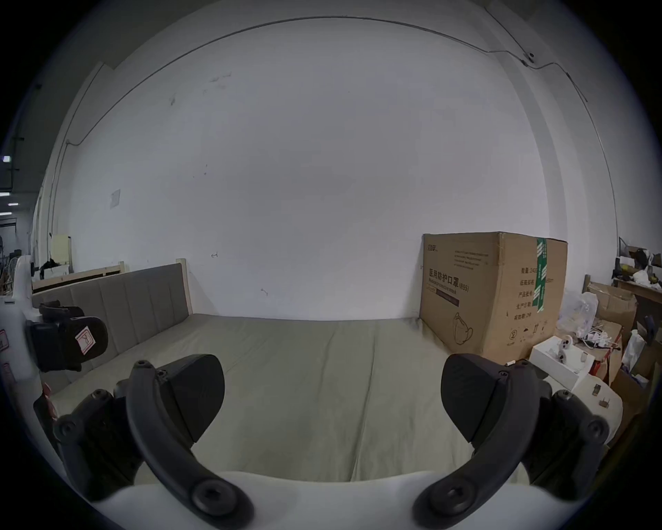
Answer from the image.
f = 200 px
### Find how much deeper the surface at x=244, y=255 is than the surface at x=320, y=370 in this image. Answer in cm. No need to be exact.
47 cm

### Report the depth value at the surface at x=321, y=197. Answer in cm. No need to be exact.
105 cm

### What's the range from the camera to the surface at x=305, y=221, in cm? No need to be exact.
107 cm

